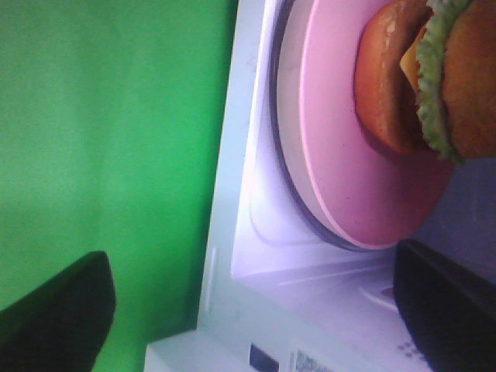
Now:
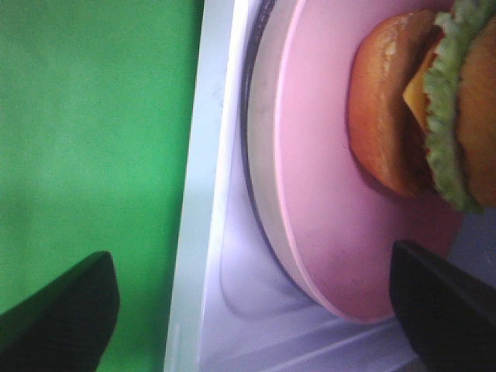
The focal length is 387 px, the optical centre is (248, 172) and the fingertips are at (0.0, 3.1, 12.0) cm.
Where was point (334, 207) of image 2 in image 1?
[341, 160]
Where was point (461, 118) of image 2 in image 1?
[445, 81]
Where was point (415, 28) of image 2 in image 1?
[411, 10]
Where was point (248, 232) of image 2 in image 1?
[272, 176]
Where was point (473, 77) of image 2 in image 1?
[455, 47]
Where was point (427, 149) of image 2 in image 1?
[417, 105]
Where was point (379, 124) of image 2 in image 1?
[380, 88]
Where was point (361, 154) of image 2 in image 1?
[365, 115]
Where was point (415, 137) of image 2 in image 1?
[408, 99]
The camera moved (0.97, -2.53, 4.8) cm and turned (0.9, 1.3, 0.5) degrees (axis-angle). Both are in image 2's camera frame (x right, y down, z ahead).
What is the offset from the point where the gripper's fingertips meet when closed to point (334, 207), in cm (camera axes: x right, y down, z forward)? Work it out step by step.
In image 1: (341, 160)
Lens distortion: small
Corrected for the turn = (341, 160) rotated by (-0.9, -1.3, -0.5) degrees = (332, 165)
Shift in y = 165 - 207 = -42 px
Pixels from centre = 165 - 172 = -7 px
Depth = (focal length × move down - pixels from centre × move ahead) / shift = (387 × (-2.53) - (-7) × 4.8) / (-42) = (-979.11 - (-33.6)) / (-42) = -945.51 / (-42) = 22.5 cm
Right of the camera = (x - centre x) × depth / focal length = (334 - 248) × 22.5 / 387 = 5.0 cm
Down from the camera = (y - centre y) × depth / focal length = (207 - 172) × 22.5 / 387 = 2.0 cm
From the fingertips = (right, down, depth) - fingertips = (5.0, 2.0, 22.5) - (0.0, 3.1, 12.0) = (5.0, -1.1, 10.5) cm
If I closed now, would that point be between the fingertips? no
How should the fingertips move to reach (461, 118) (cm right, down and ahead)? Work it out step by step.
In image 1: (445, 81)
Lens distortion: small
Corrected for the turn = (445, 81) rotated by (-0.9, -1.3, -0.5) degrees = (433, 87)
Shift in y = 87 - 118 = -31 px
Pixels from centre = 87 - 172 = -85 px
Depth = (focal length × move down - pixels from centre × move ahead) / shift = (387 × (-2.53) - (-85) × 4.8) / (-31) = (-979.11 - (-408)) / (-31) = -571.11 / (-31) = 18.4 cm
Right of the camera = (x - centre x) × depth / focal length = (461 - 248) × 18.4 / 387 = 10.1 cm
Down from the camera = (y - centre y) × depth / focal length = (118 - 172) × 18.4 / 387 = -2.6 cm
From the fingertips = (right, down, depth) - fingertips = (10.1, -2.6, 18.4) - (0.0, 3.1, 12.0) = (10.1, -5.7, 6.4) cm
If I closed now, would that point be between the fingertips? no
